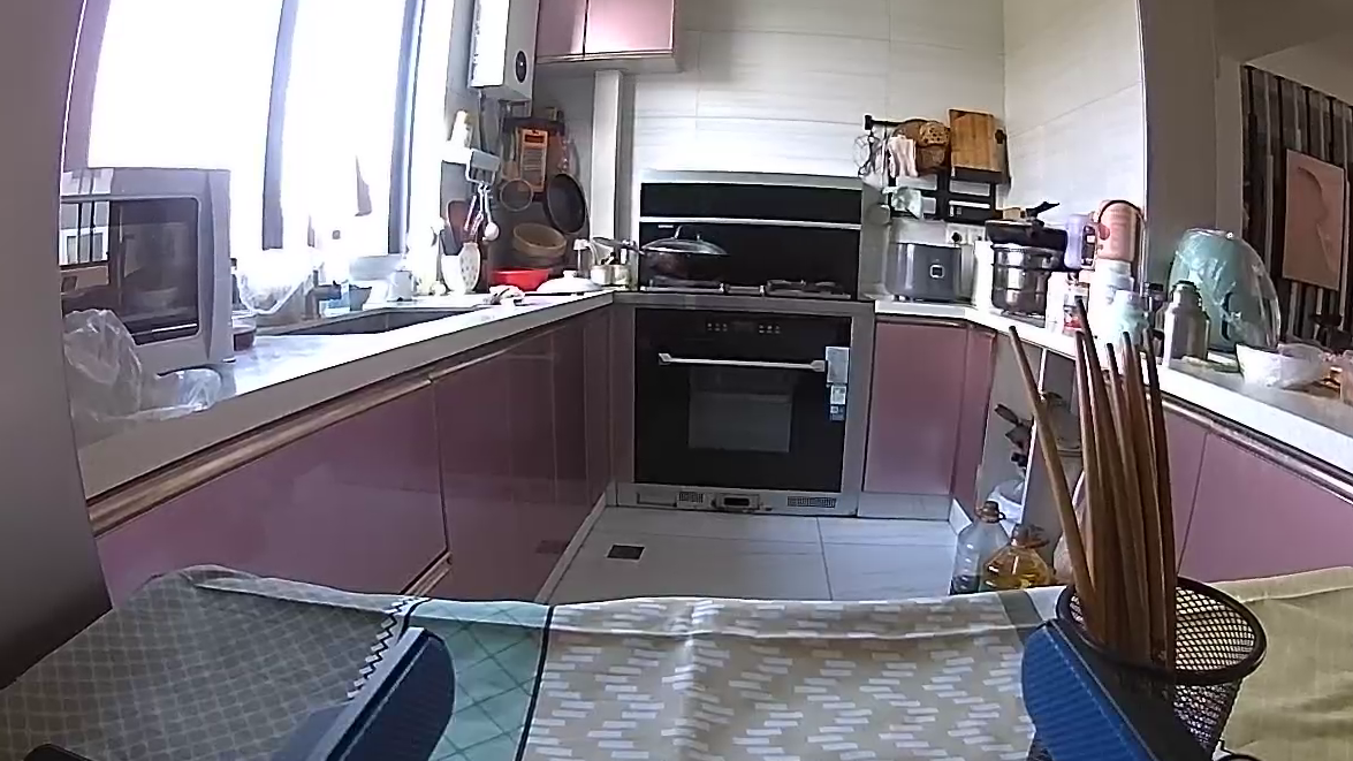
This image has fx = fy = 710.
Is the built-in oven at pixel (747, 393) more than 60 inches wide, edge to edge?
Nope.
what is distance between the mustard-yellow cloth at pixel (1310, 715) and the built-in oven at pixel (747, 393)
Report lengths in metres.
Approximately 2.211 metres.
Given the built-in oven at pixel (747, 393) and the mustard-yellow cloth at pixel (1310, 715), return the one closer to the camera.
The mustard-yellow cloth.
